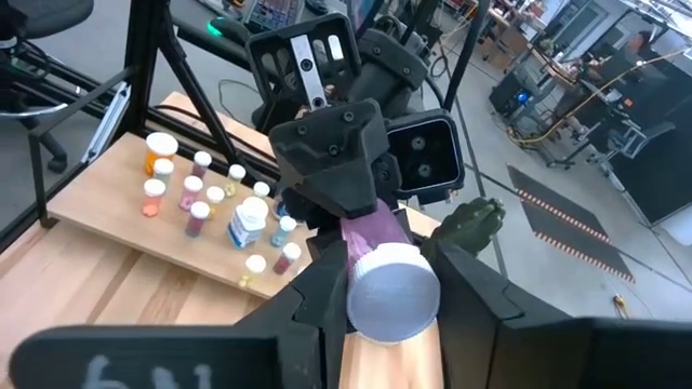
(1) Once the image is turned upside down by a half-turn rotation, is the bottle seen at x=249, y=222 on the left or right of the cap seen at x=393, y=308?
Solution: Right.
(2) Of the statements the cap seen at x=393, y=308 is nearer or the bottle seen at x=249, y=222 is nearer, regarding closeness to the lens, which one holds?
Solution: The cap is nearer.
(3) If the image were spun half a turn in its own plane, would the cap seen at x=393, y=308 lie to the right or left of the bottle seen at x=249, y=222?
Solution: Left.
